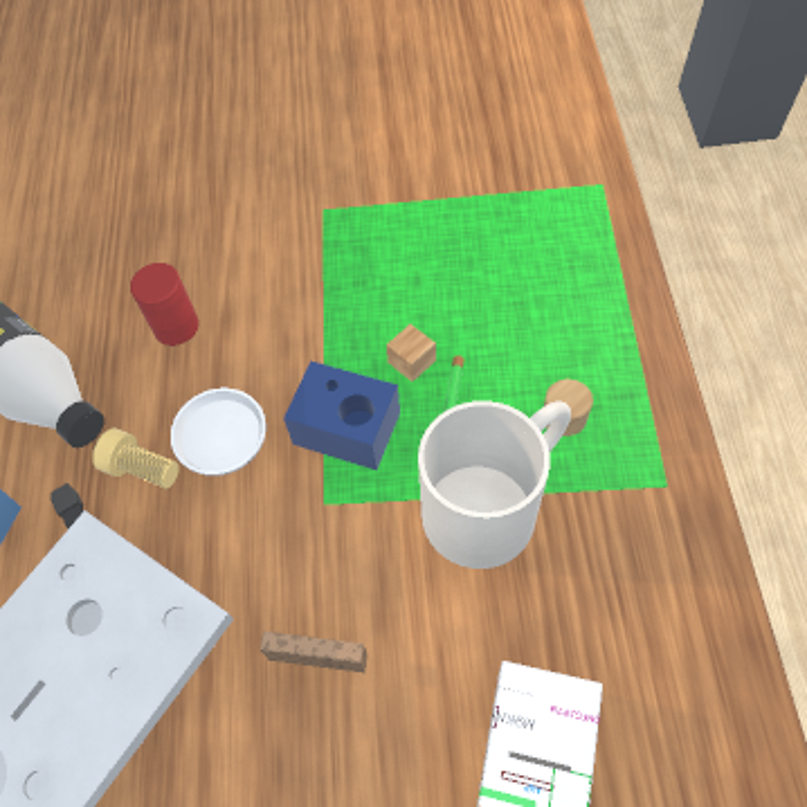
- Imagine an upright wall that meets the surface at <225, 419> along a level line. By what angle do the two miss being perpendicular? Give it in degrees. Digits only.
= 0
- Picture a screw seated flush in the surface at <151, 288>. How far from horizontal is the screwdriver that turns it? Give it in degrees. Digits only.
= 88
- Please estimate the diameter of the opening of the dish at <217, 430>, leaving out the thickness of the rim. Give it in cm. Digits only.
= 6
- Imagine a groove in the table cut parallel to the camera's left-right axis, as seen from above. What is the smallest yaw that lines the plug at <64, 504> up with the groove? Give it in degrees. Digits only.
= 56
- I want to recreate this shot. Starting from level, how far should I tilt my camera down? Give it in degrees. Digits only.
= 60
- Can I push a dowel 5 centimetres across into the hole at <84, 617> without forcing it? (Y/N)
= N
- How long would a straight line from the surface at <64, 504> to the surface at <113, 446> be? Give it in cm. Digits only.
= 5
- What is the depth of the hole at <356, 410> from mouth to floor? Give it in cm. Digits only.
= 2
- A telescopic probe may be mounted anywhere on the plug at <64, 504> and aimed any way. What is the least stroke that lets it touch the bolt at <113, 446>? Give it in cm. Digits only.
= 2
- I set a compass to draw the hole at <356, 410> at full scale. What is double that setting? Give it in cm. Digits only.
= 2
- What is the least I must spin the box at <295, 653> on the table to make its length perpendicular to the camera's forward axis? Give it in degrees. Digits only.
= 6
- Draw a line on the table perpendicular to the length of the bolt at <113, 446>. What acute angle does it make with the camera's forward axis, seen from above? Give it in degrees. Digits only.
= 23
